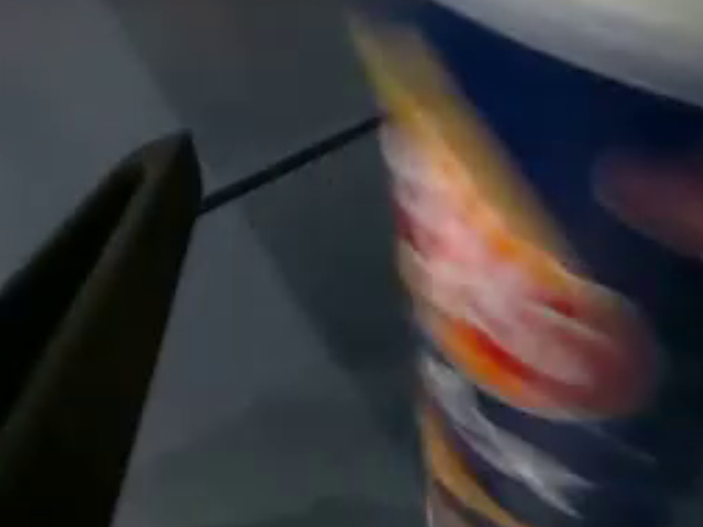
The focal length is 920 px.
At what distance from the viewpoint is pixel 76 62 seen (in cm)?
33.9

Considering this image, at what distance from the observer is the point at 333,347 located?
10.50 inches

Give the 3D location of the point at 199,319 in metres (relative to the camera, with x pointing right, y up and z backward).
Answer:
(-0.043, -0.016, -0.276)

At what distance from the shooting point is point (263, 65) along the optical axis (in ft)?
1.083

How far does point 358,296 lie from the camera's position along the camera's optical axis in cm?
27.4

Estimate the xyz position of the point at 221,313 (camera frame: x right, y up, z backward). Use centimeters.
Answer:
(-3.7, -1.4, -27.7)

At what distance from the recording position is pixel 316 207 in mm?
294

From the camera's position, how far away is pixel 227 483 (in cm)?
24.9

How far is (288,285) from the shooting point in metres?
0.279

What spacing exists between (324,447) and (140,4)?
0.192 metres

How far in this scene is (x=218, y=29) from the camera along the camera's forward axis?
0.342 meters

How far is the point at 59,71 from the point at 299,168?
0.100 metres

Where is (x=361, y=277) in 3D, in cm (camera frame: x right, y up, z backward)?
(0.4, -0.4, -27.8)

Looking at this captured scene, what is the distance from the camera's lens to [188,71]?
33.2 cm

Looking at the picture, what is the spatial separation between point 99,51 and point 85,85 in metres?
0.016
